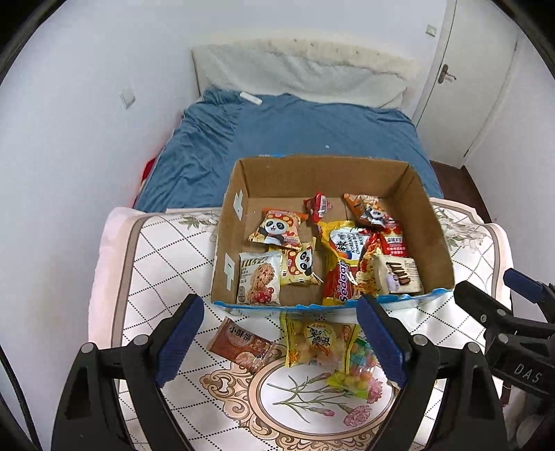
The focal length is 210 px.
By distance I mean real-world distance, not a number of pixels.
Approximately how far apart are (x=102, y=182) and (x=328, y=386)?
0.937 m

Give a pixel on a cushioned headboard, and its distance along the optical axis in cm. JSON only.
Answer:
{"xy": [301, 73], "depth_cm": 108.0}

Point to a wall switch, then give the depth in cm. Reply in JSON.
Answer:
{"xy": [127, 98], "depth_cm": 58.6}

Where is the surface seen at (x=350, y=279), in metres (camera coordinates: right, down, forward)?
(0.104, 0.062, 0.302)

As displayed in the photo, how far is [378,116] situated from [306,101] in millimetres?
500

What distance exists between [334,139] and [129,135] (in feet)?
3.364

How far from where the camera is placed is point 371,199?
1.306 feet

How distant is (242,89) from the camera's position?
1185mm

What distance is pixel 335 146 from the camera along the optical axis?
1007 millimetres

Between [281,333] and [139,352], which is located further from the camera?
[281,333]

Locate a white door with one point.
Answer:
(468, 80)

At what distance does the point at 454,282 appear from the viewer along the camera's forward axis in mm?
228

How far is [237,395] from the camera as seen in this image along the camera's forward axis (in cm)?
25.0

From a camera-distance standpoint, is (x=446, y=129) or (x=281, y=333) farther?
(x=446, y=129)

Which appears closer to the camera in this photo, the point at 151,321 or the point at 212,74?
the point at 151,321

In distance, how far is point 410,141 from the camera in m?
1.052

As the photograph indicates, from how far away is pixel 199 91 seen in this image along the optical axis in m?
1.211

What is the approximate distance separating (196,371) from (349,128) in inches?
51.22

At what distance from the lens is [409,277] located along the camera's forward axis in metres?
0.295

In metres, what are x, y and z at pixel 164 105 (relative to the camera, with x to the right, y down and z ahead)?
(-0.646, -0.737, 0.880)

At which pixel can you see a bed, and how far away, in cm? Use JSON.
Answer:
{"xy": [287, 139], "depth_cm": 101.8}
